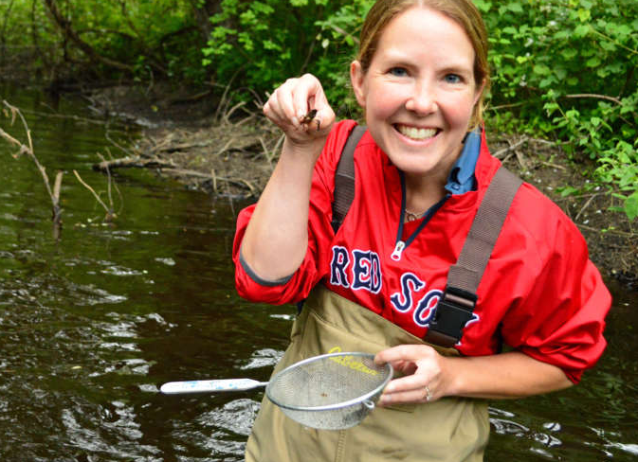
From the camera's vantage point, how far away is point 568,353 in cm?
202

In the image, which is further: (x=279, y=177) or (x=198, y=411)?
(x=198, y=411)

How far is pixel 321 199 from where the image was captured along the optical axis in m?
2.14

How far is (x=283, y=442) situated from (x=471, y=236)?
30.2 inches

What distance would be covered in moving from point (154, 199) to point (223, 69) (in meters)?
5.91

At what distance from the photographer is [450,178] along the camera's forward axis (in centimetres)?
203

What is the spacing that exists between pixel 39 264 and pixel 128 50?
39.6 ft

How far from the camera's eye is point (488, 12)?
7.80 meters

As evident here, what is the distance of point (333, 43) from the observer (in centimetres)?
1058

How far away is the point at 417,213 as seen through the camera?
2103mm

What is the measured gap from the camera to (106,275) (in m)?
5.42

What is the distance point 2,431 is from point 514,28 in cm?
555

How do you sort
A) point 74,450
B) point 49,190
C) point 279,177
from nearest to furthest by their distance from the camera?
1. point 279,177
2. point 74,450
3. point 49,190

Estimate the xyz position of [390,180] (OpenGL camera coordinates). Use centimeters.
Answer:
(20, 14, -214)

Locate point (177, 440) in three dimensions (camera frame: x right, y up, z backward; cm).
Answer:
(-64, -96, -358)

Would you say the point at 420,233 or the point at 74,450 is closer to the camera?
the point at 420,233

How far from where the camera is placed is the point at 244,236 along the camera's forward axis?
2021 mm

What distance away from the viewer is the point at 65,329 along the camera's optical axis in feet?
14.8

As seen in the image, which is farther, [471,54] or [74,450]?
[74,450]

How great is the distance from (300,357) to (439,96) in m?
0.83

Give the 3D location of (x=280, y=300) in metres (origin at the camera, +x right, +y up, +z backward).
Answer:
(-0.10, -0.18, -2.03)

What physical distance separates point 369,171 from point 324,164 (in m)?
0.13

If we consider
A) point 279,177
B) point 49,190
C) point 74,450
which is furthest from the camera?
point 49,190
